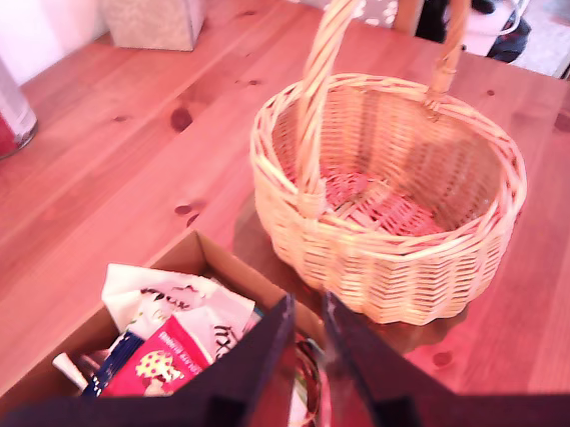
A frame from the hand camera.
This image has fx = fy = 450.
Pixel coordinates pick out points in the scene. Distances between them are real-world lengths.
point column 561, row 165 / point column 222, row 420 distance: 530 mm.
point column 566, row 241 depth (from camera): 428 mm.
point column 222, row 420 depth from viewpoint: 62 mm.
camera depth of point column 163, row 349: 287 mm.
camera range to point column 43, row 341: 383 mm.
camera-to-point column 538, row 80 distance: 575 mm.
closer to camera (point column 262, row 384 vs point column 561, row 165): Point column 262, row 384.
measured distance point column 262, row 384 to point column 43, row 341: 365 mm.
